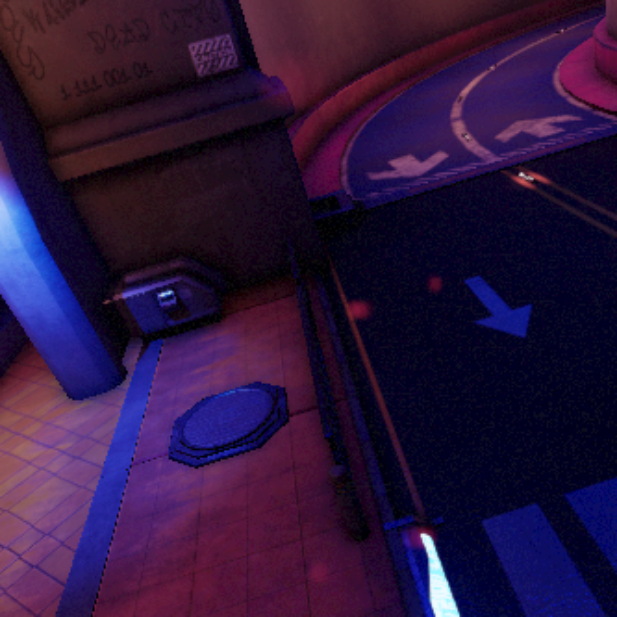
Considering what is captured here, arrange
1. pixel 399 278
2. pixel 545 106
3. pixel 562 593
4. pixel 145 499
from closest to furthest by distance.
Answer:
1. pixel 562 593
2. pixel 145 499
3. pixel 399 278
4. pixel 545 106

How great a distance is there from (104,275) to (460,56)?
38.4 m

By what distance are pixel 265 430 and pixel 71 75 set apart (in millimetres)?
9125

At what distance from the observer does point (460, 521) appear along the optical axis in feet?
22.2

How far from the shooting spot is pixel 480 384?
30.1 ft

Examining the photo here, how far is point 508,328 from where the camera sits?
10.4 m

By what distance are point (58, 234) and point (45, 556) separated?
6852mm

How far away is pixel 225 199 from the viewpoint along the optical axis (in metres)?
14.8

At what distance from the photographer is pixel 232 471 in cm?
881

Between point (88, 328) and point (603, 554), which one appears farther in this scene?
point (88, 328)

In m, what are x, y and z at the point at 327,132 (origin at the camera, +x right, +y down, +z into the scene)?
(1.21, -8.63, 32.33)

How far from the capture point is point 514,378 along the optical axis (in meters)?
9.04

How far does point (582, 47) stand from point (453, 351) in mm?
31429

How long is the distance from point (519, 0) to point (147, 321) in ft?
161

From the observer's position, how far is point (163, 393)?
11.7 m

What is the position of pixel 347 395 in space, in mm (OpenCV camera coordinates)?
(678, 1492, 9721)

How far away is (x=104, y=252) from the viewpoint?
594 inches

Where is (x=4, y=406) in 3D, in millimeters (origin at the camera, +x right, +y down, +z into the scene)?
(-6355, 2227, 13377)

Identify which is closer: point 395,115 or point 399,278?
point 399,278

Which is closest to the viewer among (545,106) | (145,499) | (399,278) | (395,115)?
(145,499)

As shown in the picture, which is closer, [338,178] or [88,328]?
[88,328]

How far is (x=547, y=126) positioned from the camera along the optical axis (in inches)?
869

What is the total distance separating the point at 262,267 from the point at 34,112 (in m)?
5.64
